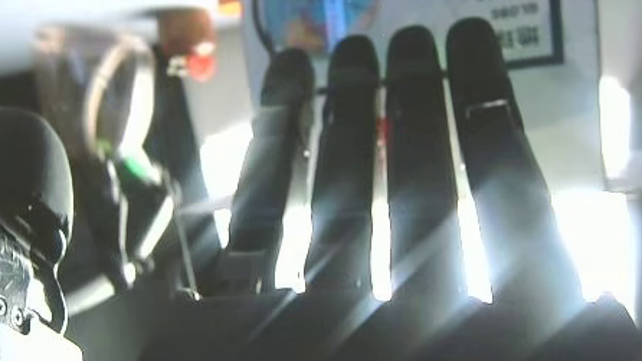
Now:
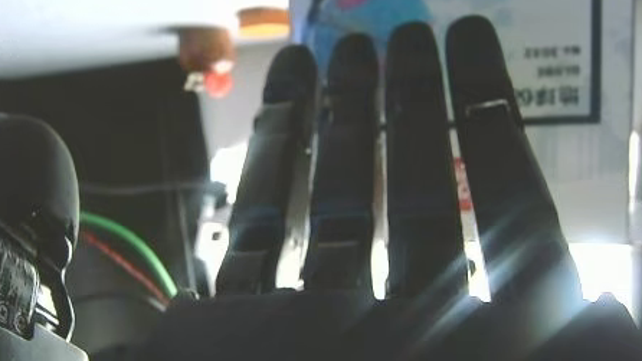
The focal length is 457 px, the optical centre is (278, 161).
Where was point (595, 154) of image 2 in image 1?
[562, 97]
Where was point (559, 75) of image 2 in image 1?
[515, 15]
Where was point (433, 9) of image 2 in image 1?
out of view
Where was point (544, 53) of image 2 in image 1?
out of view
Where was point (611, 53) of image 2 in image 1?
out of view
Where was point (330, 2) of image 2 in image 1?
out of view
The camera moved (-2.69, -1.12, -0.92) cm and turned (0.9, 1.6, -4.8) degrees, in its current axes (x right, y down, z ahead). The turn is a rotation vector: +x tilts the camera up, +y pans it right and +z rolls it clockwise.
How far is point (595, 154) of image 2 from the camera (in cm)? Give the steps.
In image 1: (562, 97)
Lens distortion: too large to triangulate
Estimated depth ≈ 19.6 cm
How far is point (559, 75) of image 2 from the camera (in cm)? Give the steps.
In image 1: (515, 15)
Lens distortion: too large to triangulate
Estimated depth ≈ 19.7 cm
